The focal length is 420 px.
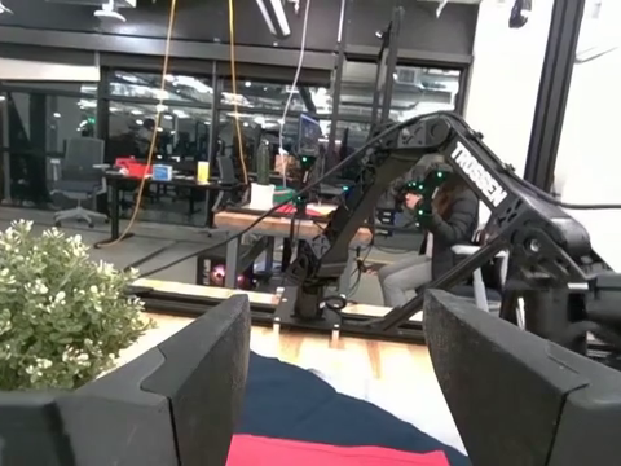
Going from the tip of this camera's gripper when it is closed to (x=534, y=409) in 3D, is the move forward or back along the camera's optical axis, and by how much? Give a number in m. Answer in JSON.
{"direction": "back", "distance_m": 0.045}

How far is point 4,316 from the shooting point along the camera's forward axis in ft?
1.037

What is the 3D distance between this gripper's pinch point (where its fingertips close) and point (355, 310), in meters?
0.801

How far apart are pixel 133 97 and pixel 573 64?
458.7 cm

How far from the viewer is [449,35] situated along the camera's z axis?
14.711ft

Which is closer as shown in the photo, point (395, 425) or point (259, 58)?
point (395, 425)

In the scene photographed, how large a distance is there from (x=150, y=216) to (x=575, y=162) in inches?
164.67

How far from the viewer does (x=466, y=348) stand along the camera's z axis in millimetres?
84

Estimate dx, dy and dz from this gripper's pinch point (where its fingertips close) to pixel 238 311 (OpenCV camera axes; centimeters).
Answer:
(-2.2, -0.3, -1.8)

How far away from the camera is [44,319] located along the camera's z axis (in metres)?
0.328

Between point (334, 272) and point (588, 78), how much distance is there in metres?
4.017

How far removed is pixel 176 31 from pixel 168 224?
204.4 centimetres

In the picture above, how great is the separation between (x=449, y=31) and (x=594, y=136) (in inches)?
71.01

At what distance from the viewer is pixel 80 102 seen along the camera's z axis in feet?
14.557

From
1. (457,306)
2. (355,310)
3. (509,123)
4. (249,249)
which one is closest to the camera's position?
(457,306)

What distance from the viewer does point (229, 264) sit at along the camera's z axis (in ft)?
7.198

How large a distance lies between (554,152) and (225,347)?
0.796 meters

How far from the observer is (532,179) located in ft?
2.439

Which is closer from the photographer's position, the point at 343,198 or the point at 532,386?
the point at 532,386

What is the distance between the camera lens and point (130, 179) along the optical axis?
4073 millimetres

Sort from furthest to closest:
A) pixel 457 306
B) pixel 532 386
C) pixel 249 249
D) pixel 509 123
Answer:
pixel 509 123 > pixel 249 249 > pixel 457 306 > pixel 532 386

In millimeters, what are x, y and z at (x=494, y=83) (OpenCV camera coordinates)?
(1846, -1498, 4252)

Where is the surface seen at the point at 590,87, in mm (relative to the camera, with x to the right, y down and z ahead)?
(2436, -1266, 3703)

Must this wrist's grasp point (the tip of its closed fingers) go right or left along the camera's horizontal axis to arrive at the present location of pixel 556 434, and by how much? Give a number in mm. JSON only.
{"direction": "right", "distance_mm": 29}

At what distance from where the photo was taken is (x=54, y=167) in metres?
4.504

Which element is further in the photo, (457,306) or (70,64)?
(70,64)

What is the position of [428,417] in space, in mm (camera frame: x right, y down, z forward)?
(156, 244, 553)
